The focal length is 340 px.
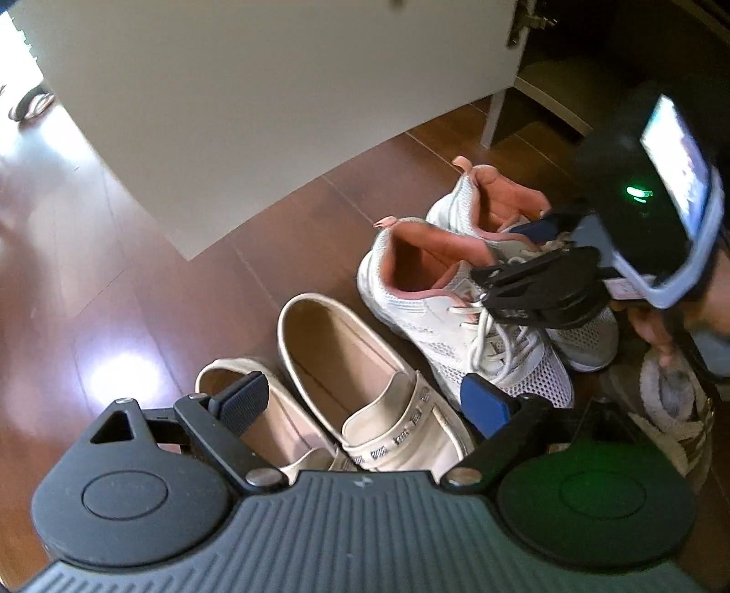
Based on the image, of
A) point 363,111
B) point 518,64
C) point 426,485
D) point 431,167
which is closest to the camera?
point 426,485

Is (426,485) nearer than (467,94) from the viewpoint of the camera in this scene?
Yes

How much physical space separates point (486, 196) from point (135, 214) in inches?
20.58

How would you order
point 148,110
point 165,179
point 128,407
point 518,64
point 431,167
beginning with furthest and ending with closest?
1. point 431,167
2. point 518,64
3. point 165,179
4. point 148,110
5. point 128,407

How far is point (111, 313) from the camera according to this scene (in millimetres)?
392

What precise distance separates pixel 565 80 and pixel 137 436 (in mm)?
515

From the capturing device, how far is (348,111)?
0.241 metres

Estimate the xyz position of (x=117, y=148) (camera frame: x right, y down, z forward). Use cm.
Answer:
(-14.2, -8.5, 14.1)

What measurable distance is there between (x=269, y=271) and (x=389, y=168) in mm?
208

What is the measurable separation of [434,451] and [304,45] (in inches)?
12.56

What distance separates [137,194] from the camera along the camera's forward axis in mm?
174

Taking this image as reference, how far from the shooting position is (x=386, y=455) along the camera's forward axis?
25.1 cm

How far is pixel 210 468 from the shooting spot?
60 mm

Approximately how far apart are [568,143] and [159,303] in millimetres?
654

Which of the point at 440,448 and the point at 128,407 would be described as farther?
the point at 440,448

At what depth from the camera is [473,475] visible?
0.197 ft

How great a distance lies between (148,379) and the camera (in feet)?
1.155

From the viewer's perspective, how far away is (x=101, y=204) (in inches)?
19.01

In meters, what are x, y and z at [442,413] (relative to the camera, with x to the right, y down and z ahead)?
(0.061, 0.093, 0.262)

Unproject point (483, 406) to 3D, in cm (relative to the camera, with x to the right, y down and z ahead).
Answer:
(4.2, 3.8, 11.2)

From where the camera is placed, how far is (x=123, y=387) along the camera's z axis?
1.148 ft

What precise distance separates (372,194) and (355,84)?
0.202 meters
